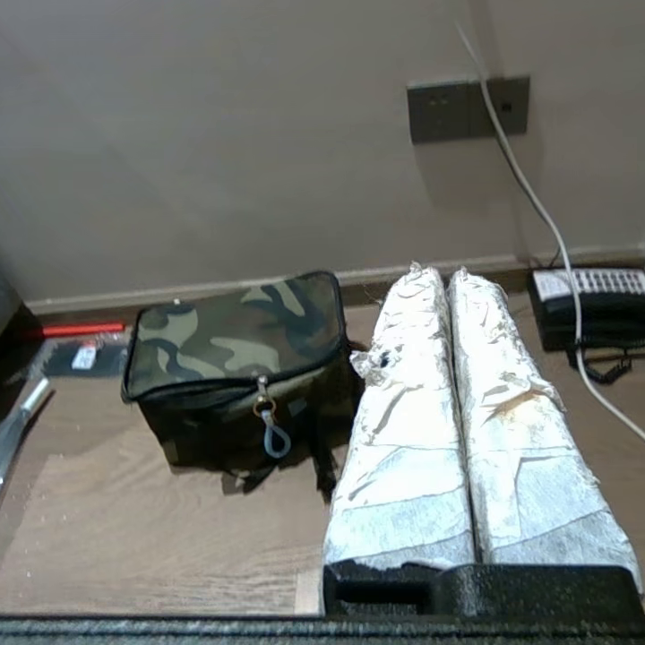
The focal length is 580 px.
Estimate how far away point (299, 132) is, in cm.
86.3
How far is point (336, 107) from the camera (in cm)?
83.7
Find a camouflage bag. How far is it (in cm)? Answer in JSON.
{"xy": [239, 379], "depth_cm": 77.2}
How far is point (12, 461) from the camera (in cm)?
92.2
